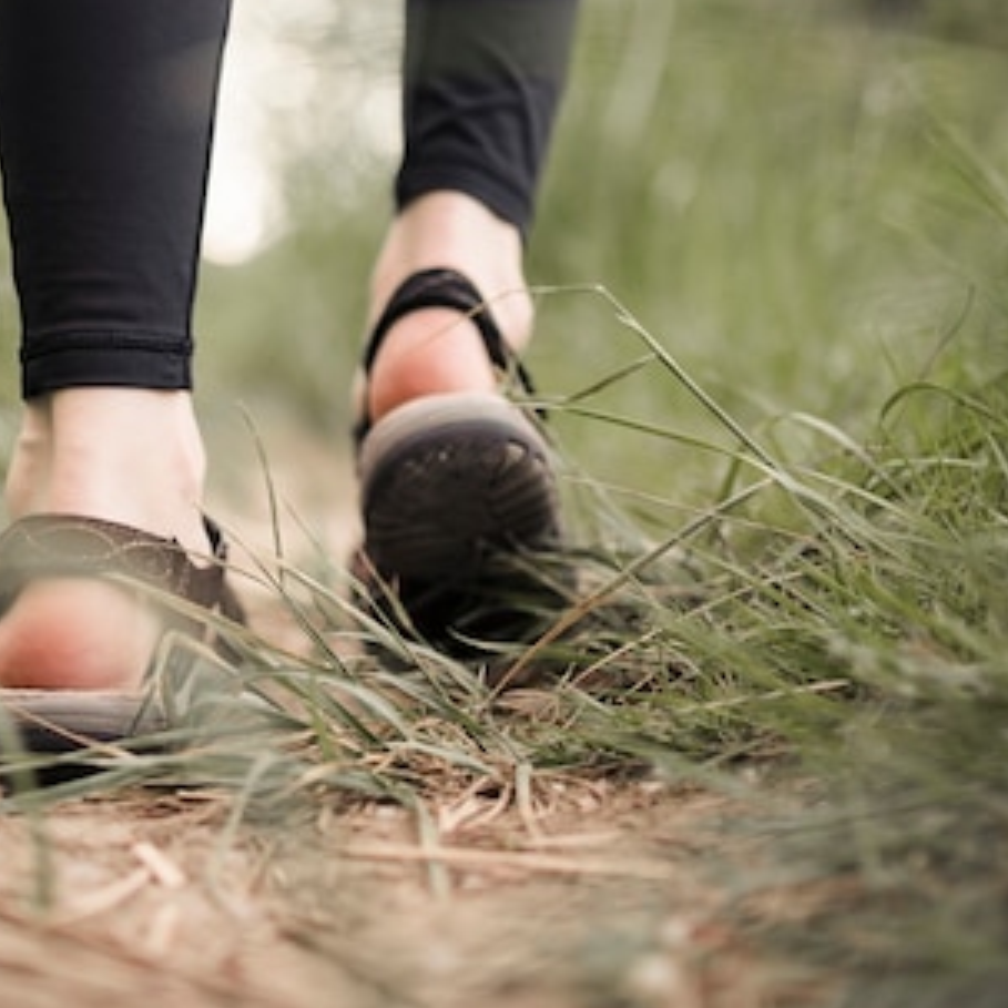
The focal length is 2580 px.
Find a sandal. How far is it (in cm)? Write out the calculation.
Pixel: (457, 494)
Opposite edges: (440, 271), (467, 653)
Size in the image = √((467 - 440)² + (653 - 271)²) = 383 px
Physical size ≈ 15.6 cm
Distance from the camera = focal length × physical size / size in the image = 2580 × 15.6 / 383 = 105.1 cm
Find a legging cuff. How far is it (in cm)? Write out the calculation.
Pixel: (104, 364)
Opposite edges: (21, 364), (187, 360)
Size in the image = √((187 - 21)² + (364 - 360)²) = 166 px
Physical size ≈ 6.0 cm
Distance from the camera = focal length × physical size / size in the image = 2580 × 6.0 / 166 = 93.3 cm
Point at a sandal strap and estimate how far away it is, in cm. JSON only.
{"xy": [84, 557], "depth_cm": 91.5}
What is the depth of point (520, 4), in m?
1.129
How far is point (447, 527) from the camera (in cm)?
105.3
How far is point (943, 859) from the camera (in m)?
0.736
